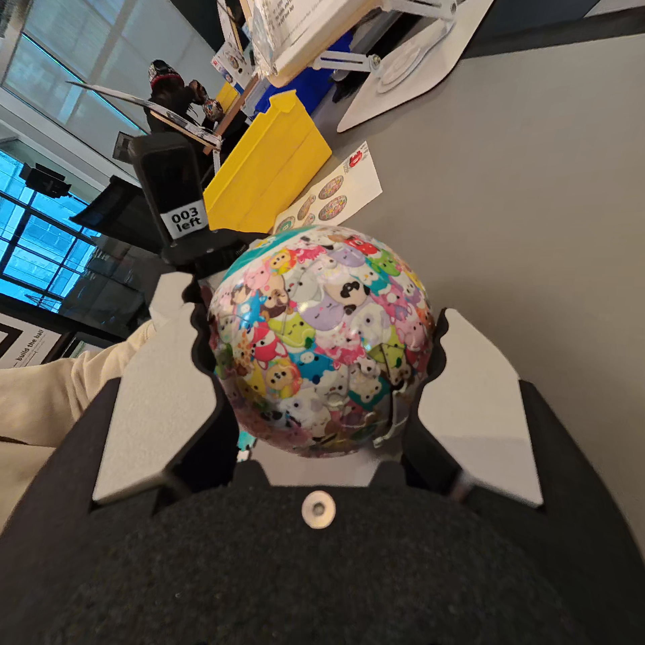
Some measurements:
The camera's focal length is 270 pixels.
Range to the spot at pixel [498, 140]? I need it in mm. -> The camera sees the spot at pixel [498, 140] at a depth of 228 mm.
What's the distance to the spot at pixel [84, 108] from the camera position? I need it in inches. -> The spot at pixel [84, 108] appears at a camera distance of 150.1 in.
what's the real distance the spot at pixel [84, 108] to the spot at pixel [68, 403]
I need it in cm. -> The 3D distance between the spot at pixel [84, 108] and the spot at pixel [68, 403] comes to 550.2 cm.
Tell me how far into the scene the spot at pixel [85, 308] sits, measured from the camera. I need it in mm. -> In camera coordinates, the spot at pixel [85, 308] has a depth of 3939 mm.
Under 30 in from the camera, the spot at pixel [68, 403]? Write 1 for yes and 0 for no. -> 1
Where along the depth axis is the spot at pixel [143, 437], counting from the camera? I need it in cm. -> The spot at pixel [143, 437] lies at roughly 6.4 cm from the camera.
